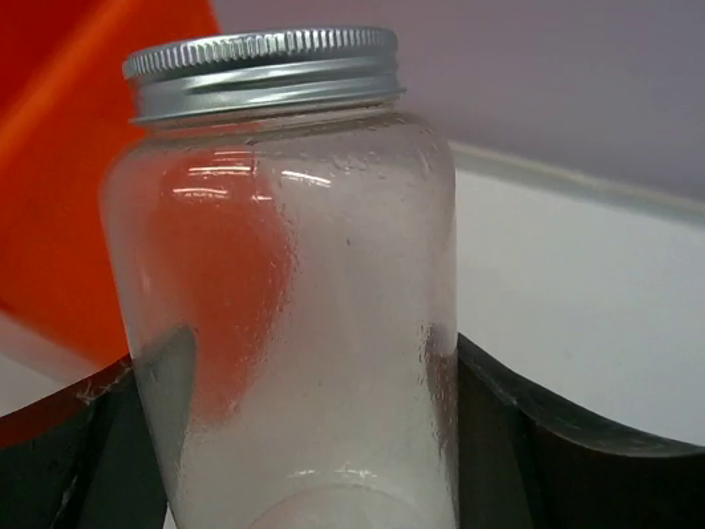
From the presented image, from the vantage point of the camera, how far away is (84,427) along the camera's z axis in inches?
3.19

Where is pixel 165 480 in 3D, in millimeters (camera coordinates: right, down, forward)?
(-40, 46, 109)

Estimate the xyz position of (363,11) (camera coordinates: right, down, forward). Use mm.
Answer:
(12, -285, 593)

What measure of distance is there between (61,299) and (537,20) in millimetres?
490

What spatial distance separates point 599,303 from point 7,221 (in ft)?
1.606

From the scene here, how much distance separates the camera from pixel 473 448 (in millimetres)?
102

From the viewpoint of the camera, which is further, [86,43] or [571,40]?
[571,40]

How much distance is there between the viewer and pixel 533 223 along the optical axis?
0.572m

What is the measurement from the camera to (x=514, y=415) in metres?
0.085

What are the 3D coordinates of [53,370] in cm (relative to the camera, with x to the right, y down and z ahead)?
(-32.9, 11.6, 55.9)

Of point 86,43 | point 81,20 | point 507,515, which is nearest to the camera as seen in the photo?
point 507,515

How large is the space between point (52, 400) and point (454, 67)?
1.967 feet

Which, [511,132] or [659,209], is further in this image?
[511,132]

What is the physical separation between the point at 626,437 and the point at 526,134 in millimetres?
627

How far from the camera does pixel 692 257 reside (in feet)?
1.728

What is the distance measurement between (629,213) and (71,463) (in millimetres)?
597

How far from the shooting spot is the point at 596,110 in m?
0.581

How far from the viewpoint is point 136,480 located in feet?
0.325

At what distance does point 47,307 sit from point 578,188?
1.737ft

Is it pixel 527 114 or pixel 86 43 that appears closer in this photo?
pixel 86 43

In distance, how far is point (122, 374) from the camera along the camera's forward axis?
0.343 feet

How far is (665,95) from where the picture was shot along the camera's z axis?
0.532 m

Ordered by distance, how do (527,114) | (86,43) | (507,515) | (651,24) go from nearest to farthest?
(507,515), (86,43), (651,24), (527,114)
